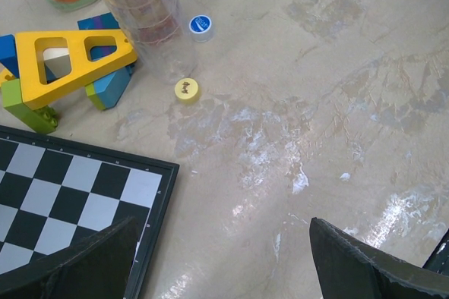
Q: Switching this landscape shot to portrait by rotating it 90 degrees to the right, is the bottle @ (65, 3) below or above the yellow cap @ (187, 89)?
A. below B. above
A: B. above
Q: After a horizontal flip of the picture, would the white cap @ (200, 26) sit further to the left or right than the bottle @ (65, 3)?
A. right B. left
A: B. left
